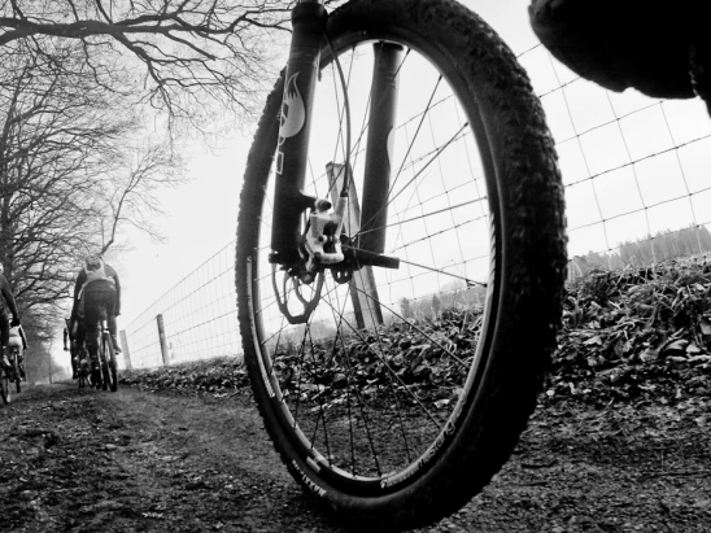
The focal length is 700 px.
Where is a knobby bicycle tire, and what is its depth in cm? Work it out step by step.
Location: (501, 320)
Edges: (376, 527), (454, 1)
Size in pixels = sqrt((454 - 376)**2 + (527 - 1)**2) = 532 px
Physical size ~ 63.4 cm
Depth = focal length * physical size / size in pixels = 700 * 63.4 / 532 = 83.4 cm
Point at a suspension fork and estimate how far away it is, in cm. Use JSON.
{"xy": [300, 108], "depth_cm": 103.8}
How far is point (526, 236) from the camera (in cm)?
76.6
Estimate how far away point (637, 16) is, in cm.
70.4
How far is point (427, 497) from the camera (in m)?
0.809
